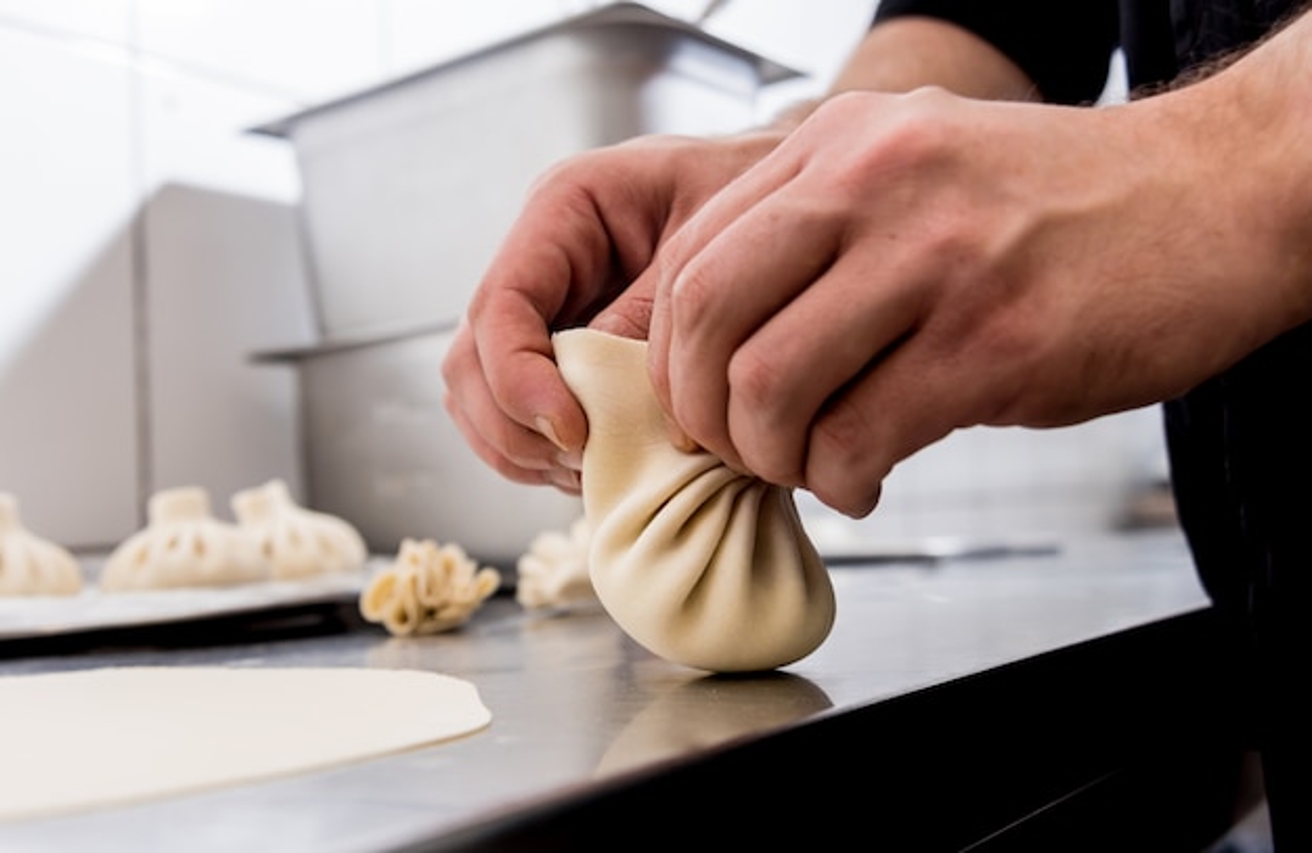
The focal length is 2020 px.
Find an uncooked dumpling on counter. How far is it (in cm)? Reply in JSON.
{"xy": [688, 531], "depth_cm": 45.9}
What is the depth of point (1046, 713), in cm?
43.8
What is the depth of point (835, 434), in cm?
41.4
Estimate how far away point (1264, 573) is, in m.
0.527
